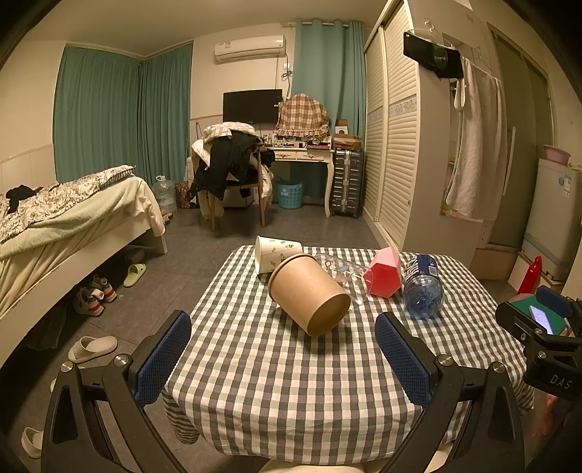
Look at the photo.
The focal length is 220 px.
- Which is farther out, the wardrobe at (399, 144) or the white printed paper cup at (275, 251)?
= wardrobe
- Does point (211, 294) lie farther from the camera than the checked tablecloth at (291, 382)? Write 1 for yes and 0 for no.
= 1
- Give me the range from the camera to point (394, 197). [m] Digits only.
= 1.50
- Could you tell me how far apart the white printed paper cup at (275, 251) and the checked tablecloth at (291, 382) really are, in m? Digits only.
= 0.23
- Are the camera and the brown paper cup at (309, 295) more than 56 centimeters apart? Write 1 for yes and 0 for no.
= 0
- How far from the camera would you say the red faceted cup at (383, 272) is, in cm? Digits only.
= 35
